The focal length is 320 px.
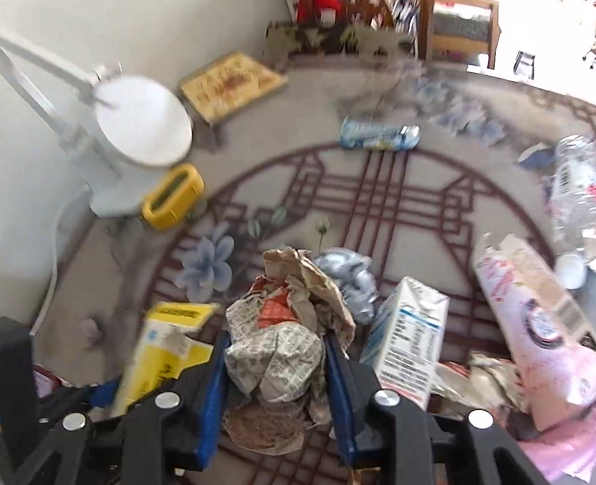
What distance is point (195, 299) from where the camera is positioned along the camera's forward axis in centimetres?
30.6

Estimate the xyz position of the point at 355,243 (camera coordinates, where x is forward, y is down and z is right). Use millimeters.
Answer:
(301, 1, 55)

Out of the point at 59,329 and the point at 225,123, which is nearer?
the point at 59,329

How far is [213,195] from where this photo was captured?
38.2cm

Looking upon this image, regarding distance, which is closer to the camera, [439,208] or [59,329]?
[439,208]

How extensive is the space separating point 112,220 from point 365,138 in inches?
14.40

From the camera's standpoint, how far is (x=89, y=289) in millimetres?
349

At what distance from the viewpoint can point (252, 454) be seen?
0.21m

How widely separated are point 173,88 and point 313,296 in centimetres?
62.7

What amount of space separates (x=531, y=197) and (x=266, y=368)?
1.112 feet

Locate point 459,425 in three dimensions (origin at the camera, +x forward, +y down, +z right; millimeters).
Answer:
(68, 48, 45)

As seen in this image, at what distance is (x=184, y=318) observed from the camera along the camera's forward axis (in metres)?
0.24

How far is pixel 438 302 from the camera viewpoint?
19.8cm

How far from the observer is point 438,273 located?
0.871 feet

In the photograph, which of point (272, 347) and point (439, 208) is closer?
point (272, 347)

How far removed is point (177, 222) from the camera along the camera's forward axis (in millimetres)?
371

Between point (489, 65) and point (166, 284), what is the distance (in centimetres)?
215.2

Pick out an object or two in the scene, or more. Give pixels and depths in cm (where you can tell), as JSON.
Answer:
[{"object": "silver crumpled wrapper", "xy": [352, 276]}, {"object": "yellow holder", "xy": [171, 196], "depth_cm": 36.2}, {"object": "white lamp", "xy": [140, 136], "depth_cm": 37.3}, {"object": "blue wrapper", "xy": [378, 134], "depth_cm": 34.9}, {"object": "crushed plastic bottle", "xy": [579, 193]}, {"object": "pink carton", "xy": [538, 328], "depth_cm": 17.5}]
